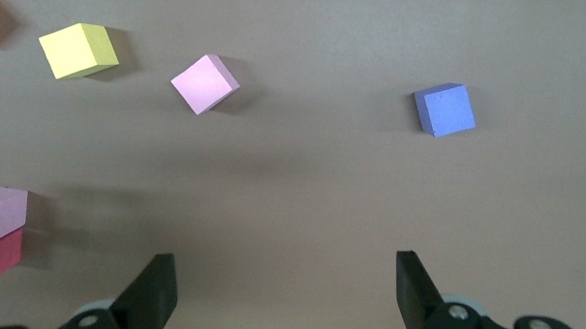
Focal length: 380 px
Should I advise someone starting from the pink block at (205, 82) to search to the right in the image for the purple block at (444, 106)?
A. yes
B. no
A.
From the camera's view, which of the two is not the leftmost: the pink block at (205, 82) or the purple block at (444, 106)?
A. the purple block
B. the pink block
A.
